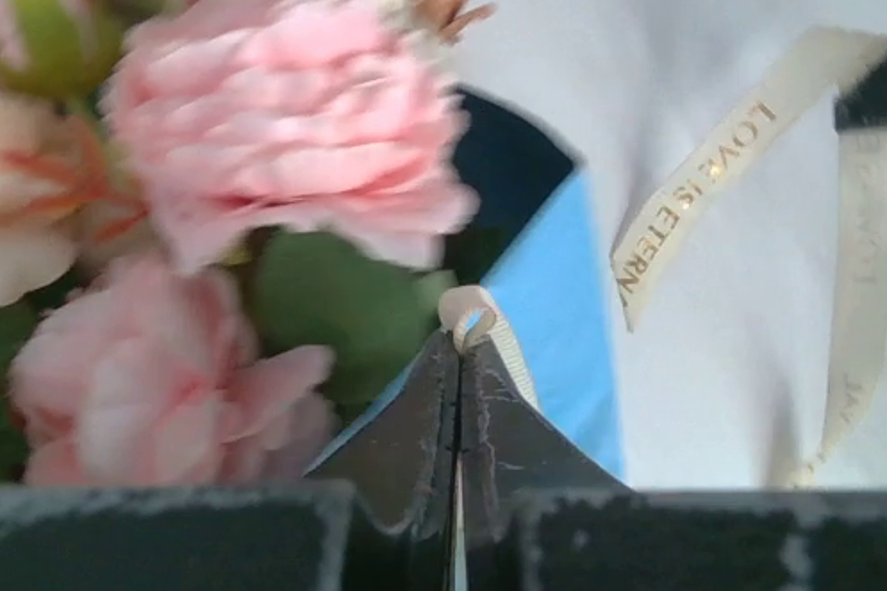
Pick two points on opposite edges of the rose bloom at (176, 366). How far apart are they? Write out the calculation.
Physical size ≈ 5.8 cm
Edge pixels: (11, 370), (330, 363)
Size in pixels = √((330 - 11)² + (370 - 363)²) = 319 px
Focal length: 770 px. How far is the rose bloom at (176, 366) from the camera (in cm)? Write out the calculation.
Distance from the camera = focal length · physical size / size in pixels = 770 · 5.8 / 319 = 14.0 cm
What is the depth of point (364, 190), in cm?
14.7
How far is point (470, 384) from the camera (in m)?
0.12
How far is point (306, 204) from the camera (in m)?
0.14
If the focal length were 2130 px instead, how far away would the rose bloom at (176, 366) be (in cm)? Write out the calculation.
Distance from the camera = focal length · physical size / size in pixels = 2130 · 5.8 / 319 = 38.7 cm
